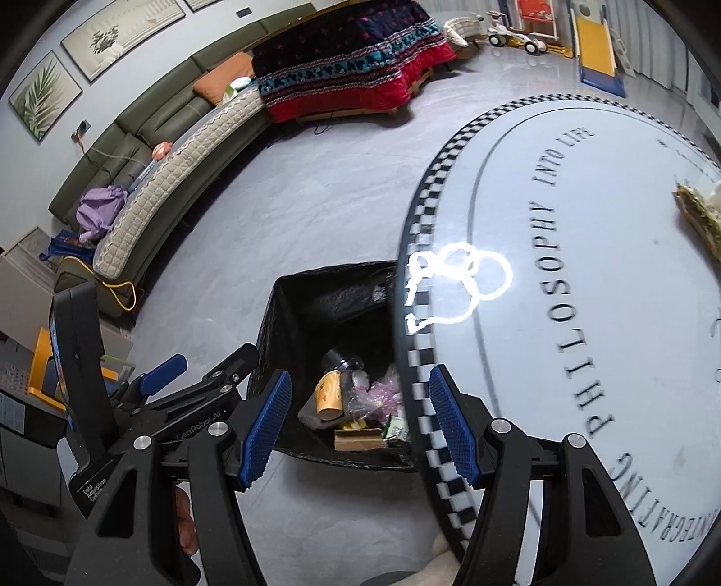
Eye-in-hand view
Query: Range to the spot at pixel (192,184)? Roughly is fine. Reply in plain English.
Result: I'd estimate 123 cm.
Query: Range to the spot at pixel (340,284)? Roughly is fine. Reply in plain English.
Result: I'd estimate 55 cm.
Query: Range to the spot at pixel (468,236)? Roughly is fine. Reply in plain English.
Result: I'd estimate 23 cm.
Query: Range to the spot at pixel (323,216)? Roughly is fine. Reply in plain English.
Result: I'd estimate 97 cm.
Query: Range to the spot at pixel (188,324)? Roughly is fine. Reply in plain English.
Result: I'd estimate 99 cm.
